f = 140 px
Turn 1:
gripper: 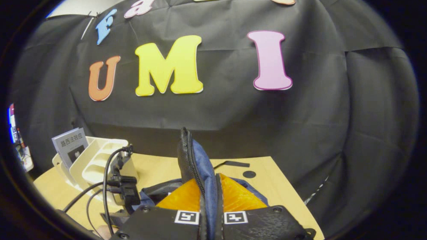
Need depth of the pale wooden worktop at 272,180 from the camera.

Approx. 47.3 cm.

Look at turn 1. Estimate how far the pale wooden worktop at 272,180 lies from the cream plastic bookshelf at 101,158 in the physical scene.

Approx. 63.9 cm.

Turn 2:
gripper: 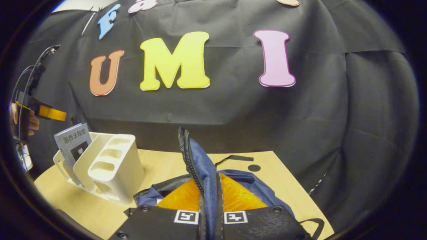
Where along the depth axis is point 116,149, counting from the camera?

Approx. 36.8 cm.

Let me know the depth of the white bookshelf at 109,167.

Approx. 31.1 cm.

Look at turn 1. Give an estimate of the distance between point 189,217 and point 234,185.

Approx. 6.1 cm.

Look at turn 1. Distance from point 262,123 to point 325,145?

Approx. 36.4 cm.

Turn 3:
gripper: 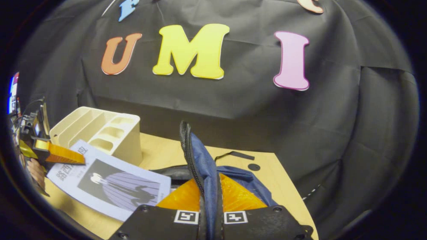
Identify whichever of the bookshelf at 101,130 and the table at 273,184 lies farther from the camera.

The table.

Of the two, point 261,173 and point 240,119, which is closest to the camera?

Point 261,173.

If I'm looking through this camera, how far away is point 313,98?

Approx. 51.4 cm.

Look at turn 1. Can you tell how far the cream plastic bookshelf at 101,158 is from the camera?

Approx. 34.2 cm.

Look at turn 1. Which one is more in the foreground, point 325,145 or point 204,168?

Point 204,168.

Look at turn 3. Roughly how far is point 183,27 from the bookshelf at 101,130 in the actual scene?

Approx. 64.1 cm.

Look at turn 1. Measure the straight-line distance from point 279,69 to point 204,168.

Approx. 53.6 cm.

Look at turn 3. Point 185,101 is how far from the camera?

Approx. 63.1 cm.

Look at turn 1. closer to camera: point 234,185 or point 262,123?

Point 234,185.

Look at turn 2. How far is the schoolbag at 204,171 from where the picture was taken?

Approx. 12.0 cm.

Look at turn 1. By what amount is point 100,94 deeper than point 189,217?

Approx. 60.1 cm.

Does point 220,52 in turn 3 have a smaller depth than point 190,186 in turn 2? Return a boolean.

False

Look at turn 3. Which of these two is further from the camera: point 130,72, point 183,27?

Point 130,72.

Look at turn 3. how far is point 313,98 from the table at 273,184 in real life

Approx. 45.2 cm.

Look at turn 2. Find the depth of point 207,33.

Approx. 55.1 cm.

